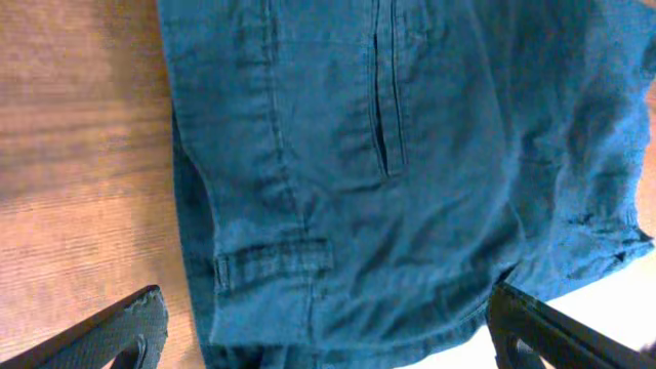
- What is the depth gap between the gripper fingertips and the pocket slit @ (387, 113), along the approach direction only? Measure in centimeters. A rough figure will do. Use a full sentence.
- The pocket slit @ (387, 113) lies ahead of the gripper tips, along the gripper axis, by 11 cm.
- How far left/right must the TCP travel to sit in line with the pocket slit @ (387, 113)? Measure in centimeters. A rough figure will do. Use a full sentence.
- Centering the tool tip on the pocket slit @ (387, 113) calls for a sideways translation of 3 cm to the right.
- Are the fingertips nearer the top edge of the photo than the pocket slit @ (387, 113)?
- No.
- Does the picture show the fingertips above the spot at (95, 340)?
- Yes.
